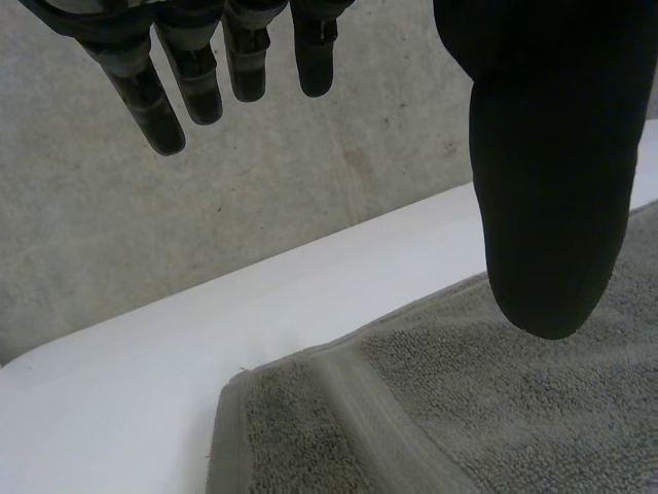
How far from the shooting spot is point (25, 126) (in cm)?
51.8

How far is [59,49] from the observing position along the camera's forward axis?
513 millimetres

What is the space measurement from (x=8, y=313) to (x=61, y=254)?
0.350 feet

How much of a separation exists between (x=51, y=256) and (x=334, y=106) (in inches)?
18.49

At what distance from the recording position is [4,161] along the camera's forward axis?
0.518 metres

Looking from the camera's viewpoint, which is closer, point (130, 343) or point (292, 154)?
point (130, 343)

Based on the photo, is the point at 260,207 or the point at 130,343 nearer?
the point at 130,343

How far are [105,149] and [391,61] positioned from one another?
18.00 inches

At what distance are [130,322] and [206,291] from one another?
0.109m

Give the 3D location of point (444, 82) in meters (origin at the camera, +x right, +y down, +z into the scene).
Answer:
(0.199, -0.292, 0.699)

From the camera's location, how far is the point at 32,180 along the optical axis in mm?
532

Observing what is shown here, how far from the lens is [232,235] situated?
2.078ft

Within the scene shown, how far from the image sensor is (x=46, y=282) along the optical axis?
22.11 inches

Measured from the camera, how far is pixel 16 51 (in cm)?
50.0

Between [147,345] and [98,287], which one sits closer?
[147,345]

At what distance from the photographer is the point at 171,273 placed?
2.015ft

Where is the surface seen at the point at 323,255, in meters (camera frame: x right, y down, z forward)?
(-0.010, 0.008, 0.597)

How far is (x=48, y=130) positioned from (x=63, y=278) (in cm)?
20.2

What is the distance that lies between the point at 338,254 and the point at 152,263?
0.916 feet

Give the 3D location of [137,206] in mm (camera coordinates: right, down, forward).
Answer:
(-278, -64, 580)

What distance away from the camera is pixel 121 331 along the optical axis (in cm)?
53.7
